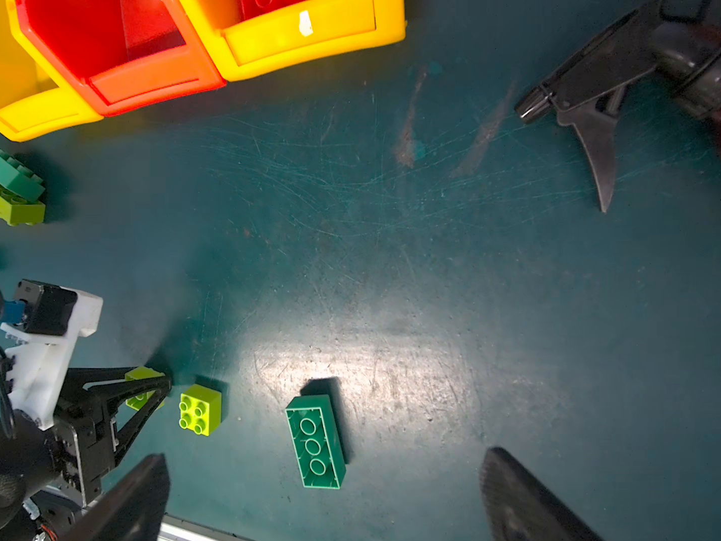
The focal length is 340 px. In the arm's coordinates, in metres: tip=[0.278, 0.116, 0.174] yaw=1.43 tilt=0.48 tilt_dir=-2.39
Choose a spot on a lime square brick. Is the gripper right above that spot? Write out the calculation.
Lime square brick: pixel (201, 403)
Spot straight below the gripper: (392, 314)
Gap right in the image ≈ -0.161 m
Gap up in the image ≈ -0.089 m
Image right, in the arm's axes = (cos(yaw), sin(yaw)) = (cos(1.43), sin(1.43)) = (0.140, 0.990)
Image up, in the arm's axes = (-sin(yaw), cos(yaw)) = (-0.990, 0.140)
Move = gap right · image right + gap up · image up = -0.161 · (0.140, 0.990) + (-0.089) · (-0.990, 0.140) = (0.066, -0.172) m
New position = tip + move = (0.278, 0.116) + (0.066, -0.172) = (0.344, -0.056) m
Distance to move = √(0.066² + (-0.172)²) = 0.184 m
Lined up (within 0.02 m)? 0.184 ≥ 0.02, so no
